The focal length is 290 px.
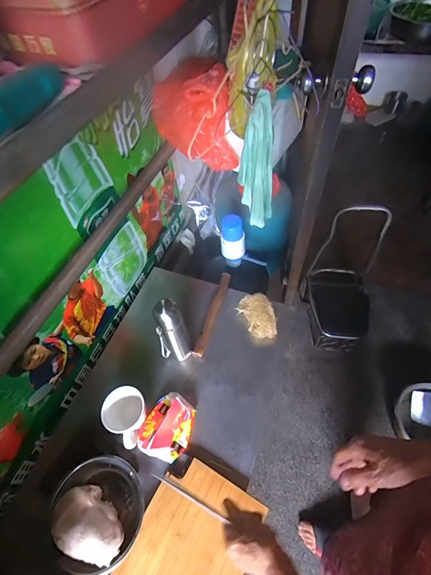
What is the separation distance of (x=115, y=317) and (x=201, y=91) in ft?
2.33

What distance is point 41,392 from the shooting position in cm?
75.1

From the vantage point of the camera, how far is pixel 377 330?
1.32m

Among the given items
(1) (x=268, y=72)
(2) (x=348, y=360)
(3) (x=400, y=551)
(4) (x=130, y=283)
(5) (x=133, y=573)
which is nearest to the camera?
(3) (x=400, y=551)

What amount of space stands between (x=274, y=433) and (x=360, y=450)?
83.3 centimetres

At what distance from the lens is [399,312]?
59.61 inches

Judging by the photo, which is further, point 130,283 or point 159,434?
point 130,283

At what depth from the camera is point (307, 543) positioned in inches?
37.94

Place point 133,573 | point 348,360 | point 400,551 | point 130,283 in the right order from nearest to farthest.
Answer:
point 400,551, point 133,573, point 130,283, point 348,360

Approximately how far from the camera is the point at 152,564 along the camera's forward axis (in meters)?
0.59

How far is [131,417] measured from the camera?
710 millimetres

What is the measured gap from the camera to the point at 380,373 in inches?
49.75

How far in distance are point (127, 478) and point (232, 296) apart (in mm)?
548

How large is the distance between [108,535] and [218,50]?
4.784 ft

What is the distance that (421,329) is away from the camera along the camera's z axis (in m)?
1.46

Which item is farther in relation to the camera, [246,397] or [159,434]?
[246,397]

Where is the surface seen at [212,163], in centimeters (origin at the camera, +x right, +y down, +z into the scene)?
(-1.1, -40.0, 94.9)

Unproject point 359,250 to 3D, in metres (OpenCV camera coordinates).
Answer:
(0.827, -0.211, 1.686)

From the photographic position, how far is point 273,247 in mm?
1331

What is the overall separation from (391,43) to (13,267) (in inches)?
105.86

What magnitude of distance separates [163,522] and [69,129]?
0.74m

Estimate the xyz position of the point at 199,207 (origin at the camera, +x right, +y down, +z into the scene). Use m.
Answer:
(-0.068, -0.343, 1.263)

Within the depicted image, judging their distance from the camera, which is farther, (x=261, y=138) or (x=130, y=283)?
(x=130, y=283)
